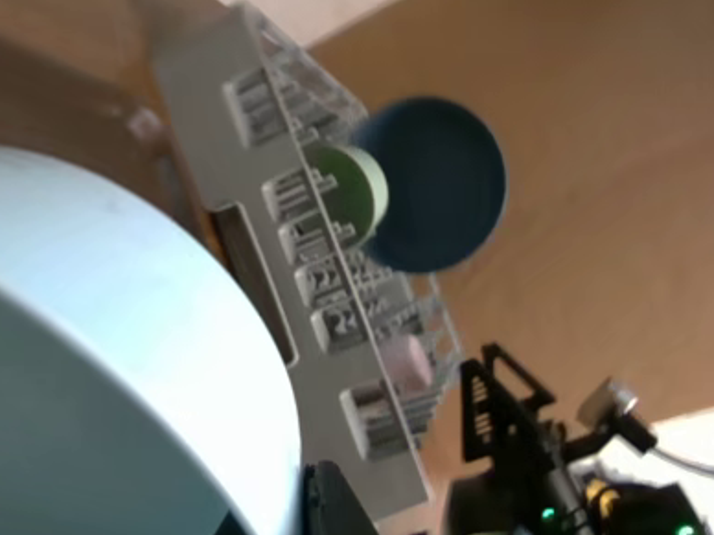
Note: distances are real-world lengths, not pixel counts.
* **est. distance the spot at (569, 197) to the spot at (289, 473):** 99.4 centimeters
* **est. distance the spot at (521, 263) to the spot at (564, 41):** 35.6 centimeters
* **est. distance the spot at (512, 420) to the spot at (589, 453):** 6.9 centimeters
